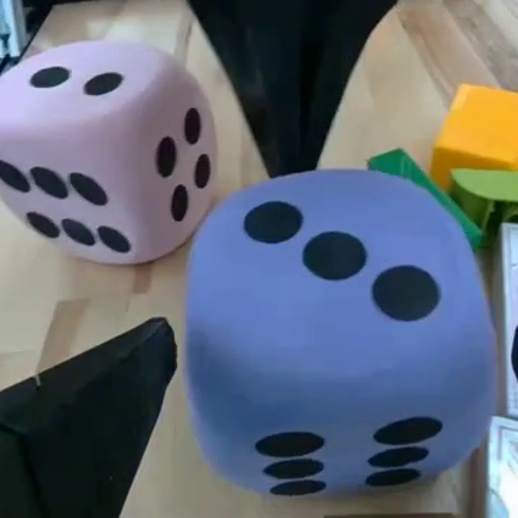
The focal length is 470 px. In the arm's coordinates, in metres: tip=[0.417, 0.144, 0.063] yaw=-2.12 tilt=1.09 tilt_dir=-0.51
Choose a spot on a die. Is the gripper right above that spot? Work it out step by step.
Die: at (335, 338)
Where the gripper would land: (346, 341)
Error right in the image ≈ -0.003 m
Error up in the image ≈ 0.001 m
Image right, in the arm's axes = (cos(yaw), sin(yaw)) = (cos(-2.12), sin(-2.12)) = (-0.522, -0.853)
Image up, in the arm's axes = (-sin(yaw), cos(yaw)) = (0.853, -0.522)
Move = error right × image right + error up × image up = -0.003 × (-0.522, -0.853) + 0.001 × (0.853, -0.522) = (0.002, 0.002) m
New position = tip + move = (0.417, 0.144) + (0.002, 0.002) = (0.419, 0.146) m
Distance to move = √(0.002² + 0.002²) = 0.003 m
Lined up (within 0.02 m)? 0.003 < 0.02, so yes
